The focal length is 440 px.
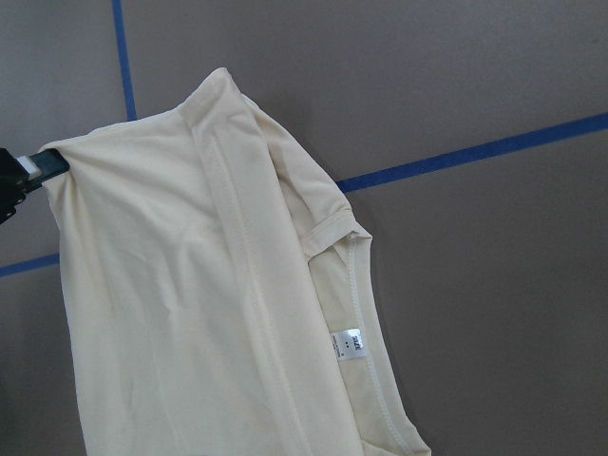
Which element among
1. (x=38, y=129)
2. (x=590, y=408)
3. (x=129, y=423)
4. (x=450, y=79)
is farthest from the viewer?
(x=38, y=129)

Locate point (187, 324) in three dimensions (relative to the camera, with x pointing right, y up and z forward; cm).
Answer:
(-9.7, -8.0, 36.1)

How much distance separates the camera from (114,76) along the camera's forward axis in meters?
0.418

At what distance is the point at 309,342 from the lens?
1.047 ft

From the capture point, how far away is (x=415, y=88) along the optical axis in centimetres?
31.4

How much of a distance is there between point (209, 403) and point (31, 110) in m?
0.350

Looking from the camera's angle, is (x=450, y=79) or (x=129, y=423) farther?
(x=129, y=423)

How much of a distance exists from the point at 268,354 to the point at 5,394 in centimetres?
30.5

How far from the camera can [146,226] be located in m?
0.380

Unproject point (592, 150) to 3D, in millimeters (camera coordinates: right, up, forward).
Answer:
(179, 48, 273)

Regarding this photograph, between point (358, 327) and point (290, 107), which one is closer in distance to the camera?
point (358, 327)

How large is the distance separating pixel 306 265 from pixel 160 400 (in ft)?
0.557

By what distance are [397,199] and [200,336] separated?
19.0cm

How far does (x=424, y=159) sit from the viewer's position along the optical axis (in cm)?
30.9

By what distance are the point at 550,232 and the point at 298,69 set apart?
0.711ft

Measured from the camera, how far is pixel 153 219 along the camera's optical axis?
37.8 cm

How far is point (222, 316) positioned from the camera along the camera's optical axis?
35.0 cm

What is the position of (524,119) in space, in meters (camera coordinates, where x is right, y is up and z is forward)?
(0.144, 0.070, 0.288)

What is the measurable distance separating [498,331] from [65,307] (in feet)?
1.247

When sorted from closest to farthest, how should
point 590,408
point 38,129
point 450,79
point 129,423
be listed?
point 590,408, point 450,79, point 129,423, point 38,129

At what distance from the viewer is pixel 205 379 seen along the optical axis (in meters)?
0.350

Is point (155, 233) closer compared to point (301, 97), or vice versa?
point (301, 97)

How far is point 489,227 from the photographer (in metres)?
0.292
